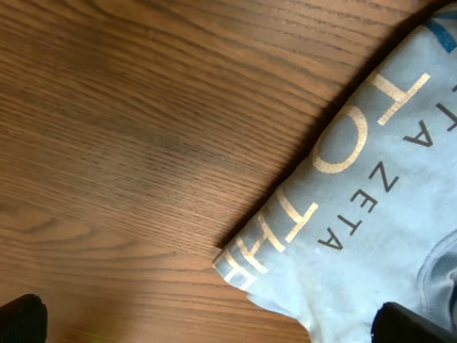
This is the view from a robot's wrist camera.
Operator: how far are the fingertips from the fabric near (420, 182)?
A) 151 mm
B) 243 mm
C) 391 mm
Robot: A)
